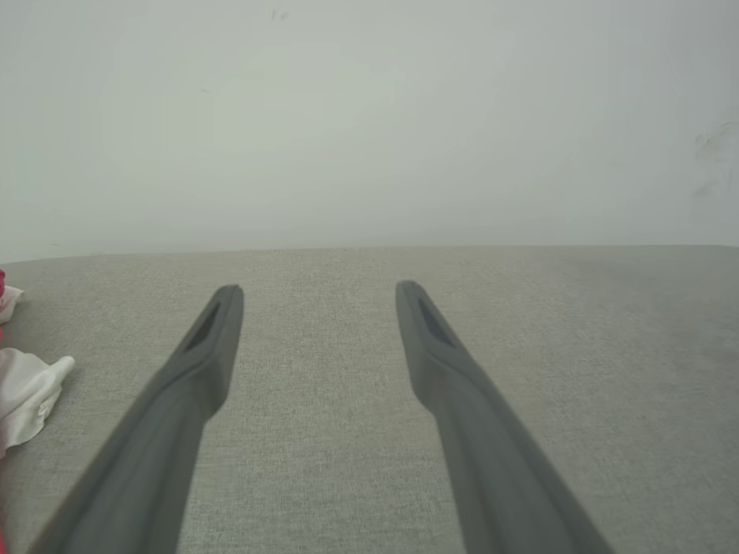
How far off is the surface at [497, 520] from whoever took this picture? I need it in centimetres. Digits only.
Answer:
5.6
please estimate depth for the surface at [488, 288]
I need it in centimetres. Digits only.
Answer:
38.9
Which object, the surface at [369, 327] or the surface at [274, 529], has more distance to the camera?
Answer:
surface at [369, 327]
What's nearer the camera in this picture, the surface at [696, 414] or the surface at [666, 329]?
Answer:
surface at [696, 414]
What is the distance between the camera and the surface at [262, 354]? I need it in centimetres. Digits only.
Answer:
28.2
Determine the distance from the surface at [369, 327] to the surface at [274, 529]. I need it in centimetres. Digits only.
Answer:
16.4
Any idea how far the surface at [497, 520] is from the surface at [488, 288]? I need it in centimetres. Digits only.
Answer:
34.9
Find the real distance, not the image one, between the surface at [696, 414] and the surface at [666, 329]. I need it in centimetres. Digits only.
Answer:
10.0
